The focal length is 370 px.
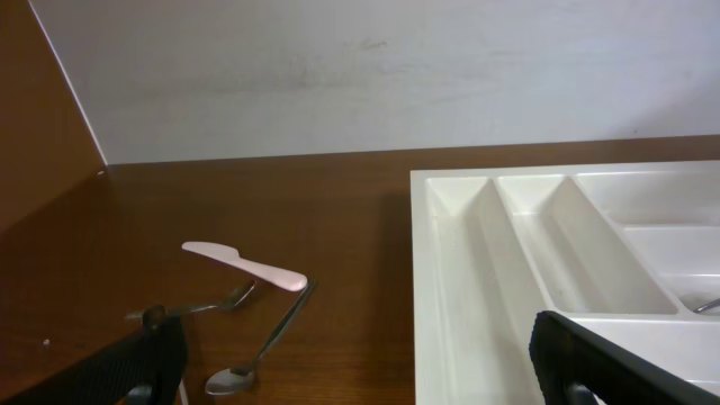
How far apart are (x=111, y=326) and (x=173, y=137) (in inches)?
15.53

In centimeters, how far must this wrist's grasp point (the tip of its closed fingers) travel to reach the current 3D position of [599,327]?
21.3

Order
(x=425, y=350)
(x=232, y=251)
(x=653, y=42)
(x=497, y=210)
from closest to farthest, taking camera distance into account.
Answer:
1. (x=425, y=350)
2. (x=497, y=210)
3. (x=232, y=251)
4. (x=653, y=42)

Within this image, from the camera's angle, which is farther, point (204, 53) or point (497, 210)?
point (204, 53)

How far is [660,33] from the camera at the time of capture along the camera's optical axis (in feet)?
1.632

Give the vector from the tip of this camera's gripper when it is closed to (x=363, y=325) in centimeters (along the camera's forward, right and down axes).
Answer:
(21.3, 0.3, 7.0)

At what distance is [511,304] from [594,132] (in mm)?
410

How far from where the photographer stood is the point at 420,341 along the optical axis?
9.08 inches

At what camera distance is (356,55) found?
545mm

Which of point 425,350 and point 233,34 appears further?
point 233,34

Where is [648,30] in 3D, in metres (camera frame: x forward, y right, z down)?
(0.498, 0.396, -0.238)

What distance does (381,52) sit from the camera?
0.539 m

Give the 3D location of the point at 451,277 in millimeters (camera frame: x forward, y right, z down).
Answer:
(348, 86, 70)

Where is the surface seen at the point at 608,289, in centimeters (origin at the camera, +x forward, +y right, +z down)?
(30.6, 20.8, 7.3)

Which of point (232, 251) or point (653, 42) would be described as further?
point (653, 42)

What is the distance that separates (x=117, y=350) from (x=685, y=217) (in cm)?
51.4

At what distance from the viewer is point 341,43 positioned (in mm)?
538

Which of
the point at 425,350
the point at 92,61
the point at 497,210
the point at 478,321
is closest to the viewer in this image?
the point at 425,350

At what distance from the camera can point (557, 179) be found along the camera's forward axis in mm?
400

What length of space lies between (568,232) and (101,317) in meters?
0.470

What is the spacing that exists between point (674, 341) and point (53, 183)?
785 millimetres

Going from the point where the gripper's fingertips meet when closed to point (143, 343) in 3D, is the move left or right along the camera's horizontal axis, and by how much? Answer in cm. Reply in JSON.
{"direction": "left", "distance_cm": 4.6}

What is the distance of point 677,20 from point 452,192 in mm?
405

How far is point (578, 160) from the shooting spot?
526 mm

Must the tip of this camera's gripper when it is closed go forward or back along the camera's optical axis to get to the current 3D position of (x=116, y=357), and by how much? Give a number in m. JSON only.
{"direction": "back", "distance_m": 0.025}

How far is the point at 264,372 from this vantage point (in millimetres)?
278

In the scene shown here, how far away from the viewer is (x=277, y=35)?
0.539 meters
